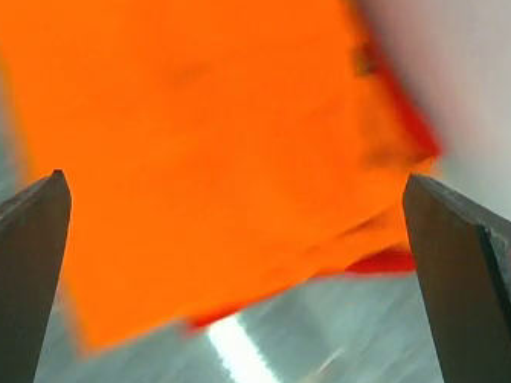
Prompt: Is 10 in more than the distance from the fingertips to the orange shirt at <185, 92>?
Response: yes

